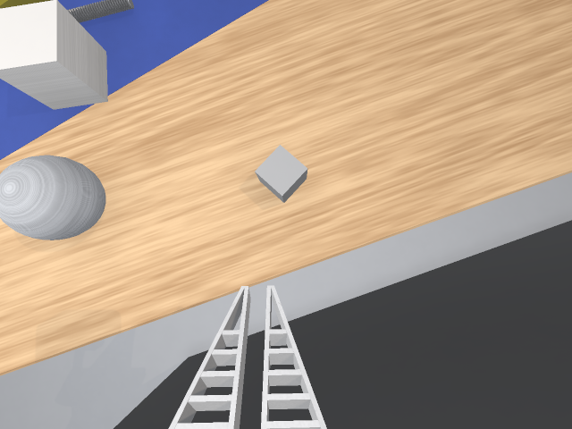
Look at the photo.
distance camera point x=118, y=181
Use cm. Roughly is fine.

Roughly 24 cm

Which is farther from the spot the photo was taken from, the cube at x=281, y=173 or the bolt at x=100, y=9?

The bolt

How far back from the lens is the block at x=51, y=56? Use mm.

Roughly 202 mm

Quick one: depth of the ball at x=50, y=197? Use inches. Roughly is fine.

Roughly 7 in

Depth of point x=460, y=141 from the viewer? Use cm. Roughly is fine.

Roughly 23 cm

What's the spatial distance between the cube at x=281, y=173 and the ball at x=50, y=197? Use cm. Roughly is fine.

Roughly 16 cm

